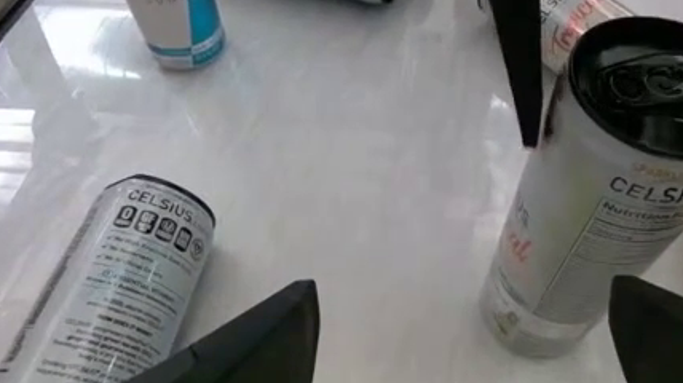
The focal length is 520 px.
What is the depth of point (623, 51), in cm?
14.6
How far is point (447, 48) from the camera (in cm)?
37.6
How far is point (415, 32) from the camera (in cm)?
38.4
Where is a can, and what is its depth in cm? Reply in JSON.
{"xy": [616, 184], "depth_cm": 13.8}
